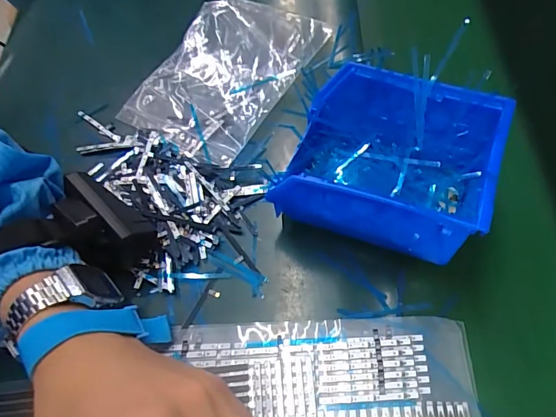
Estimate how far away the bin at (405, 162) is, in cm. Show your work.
Opposite edges: (279, 176), (489, 229)
True size: about 15.5 cm
Size in the image = sqrt((489 - 279)^2 + (229 - 176)^2) = 217 px
Focal length: about 420 px
Depth = focal length * true size / size in the image = 420 * 15.5 / 217 = 30.0 cm
